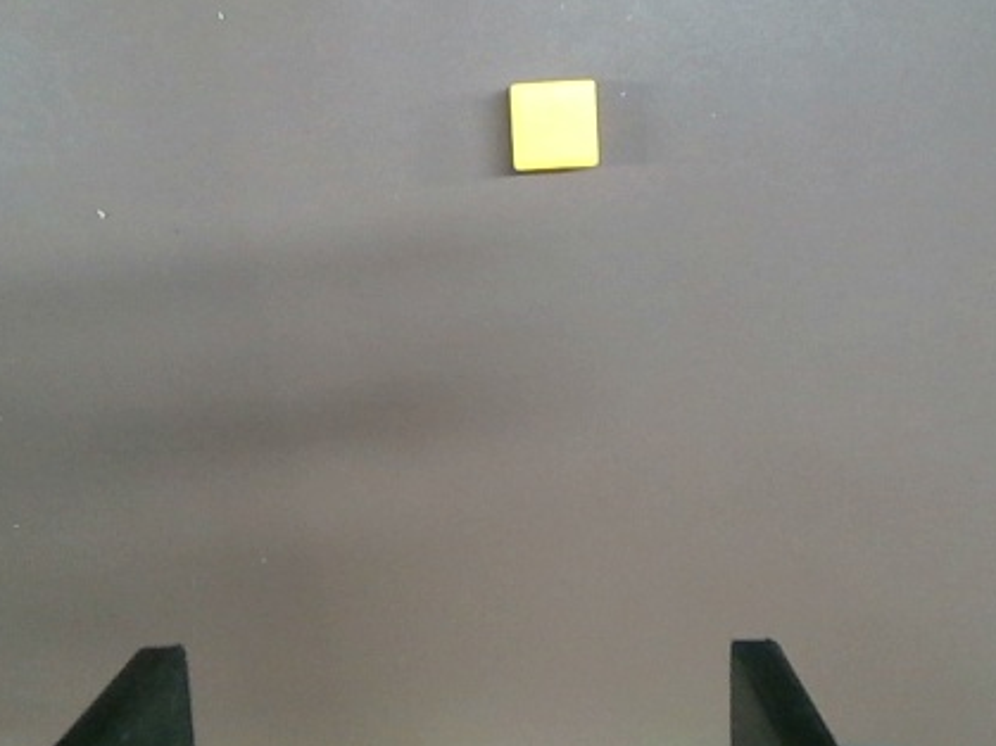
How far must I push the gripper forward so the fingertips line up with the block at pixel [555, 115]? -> For the fingertips to be even with the block at pixel [555, 115], the arm must advance 15.5 in.
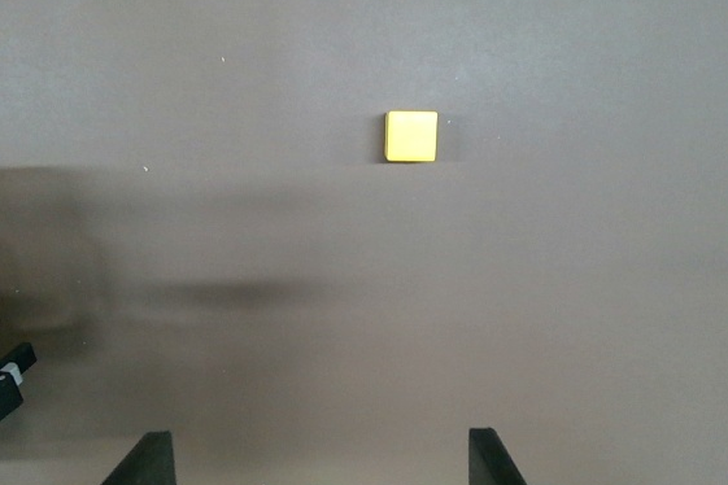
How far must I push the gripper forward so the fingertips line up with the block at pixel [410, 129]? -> For the fingertips to be even with the block at pixel [410, 129], the arm must advance 14.6 in.
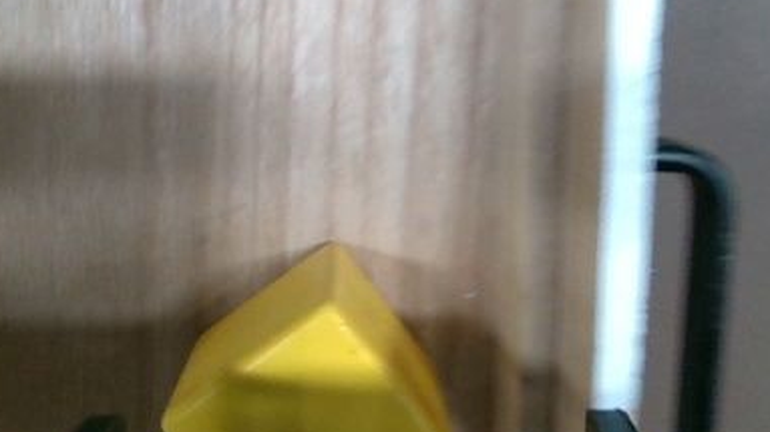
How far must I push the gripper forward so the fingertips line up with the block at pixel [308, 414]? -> For the fingertips to be even with the block at pixel [308, 414], the arm must advance 0.4 in.
